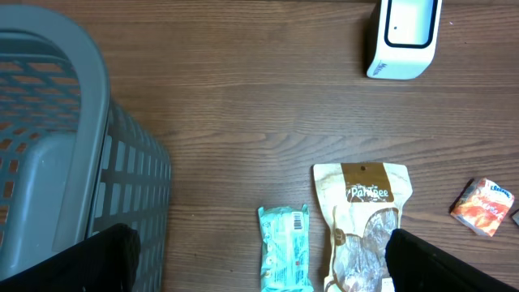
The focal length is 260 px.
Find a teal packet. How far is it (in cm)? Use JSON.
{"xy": [284, 221], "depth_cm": 39.5}
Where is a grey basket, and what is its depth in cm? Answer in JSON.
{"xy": [85, 166], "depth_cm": 13.1}
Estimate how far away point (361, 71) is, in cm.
45.9
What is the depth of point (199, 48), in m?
0.47
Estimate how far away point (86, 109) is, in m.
0.13
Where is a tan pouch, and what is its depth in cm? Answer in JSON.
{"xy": [365, 190], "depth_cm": 39.0}
